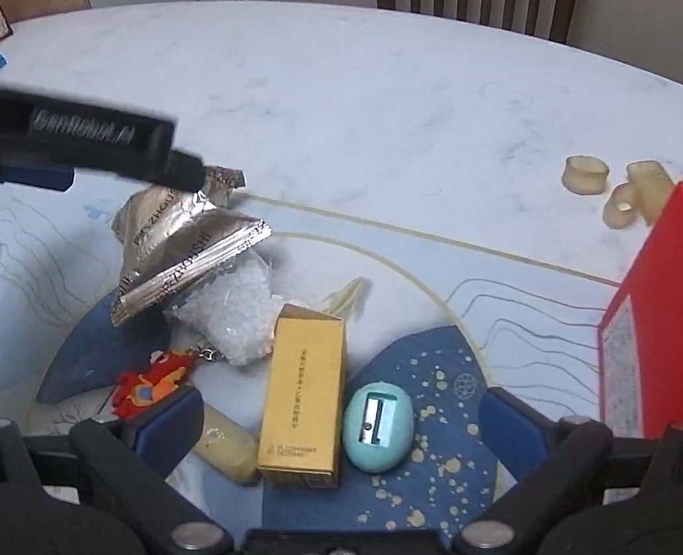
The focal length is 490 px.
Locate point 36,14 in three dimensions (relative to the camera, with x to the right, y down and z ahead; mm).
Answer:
(-533, -458, 651)

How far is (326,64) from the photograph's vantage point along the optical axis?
0.415 metres

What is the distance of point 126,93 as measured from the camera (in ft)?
1.387

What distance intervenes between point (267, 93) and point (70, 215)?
189 millimetres

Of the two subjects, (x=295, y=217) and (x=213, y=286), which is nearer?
(x=213, y=286)

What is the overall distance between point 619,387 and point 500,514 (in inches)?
6.62

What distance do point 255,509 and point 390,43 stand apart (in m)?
0.410

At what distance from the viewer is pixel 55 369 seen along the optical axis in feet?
0.814

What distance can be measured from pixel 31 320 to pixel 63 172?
0.102 m

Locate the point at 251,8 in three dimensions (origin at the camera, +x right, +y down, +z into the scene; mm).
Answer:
(-107, -316, 515)

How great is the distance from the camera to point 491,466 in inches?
8.07

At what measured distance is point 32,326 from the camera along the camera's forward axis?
268 millimetres

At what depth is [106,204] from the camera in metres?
0.328

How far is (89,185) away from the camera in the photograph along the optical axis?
344 mm

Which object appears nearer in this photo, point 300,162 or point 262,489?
point 262,489

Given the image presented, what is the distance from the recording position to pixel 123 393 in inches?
8.98

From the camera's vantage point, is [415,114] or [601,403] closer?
[601,403]

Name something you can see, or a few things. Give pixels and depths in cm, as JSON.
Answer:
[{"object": "blue mat", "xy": [433, 356], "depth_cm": 24.2}, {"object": "yellow box", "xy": [303, 395], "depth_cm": 19.9}]
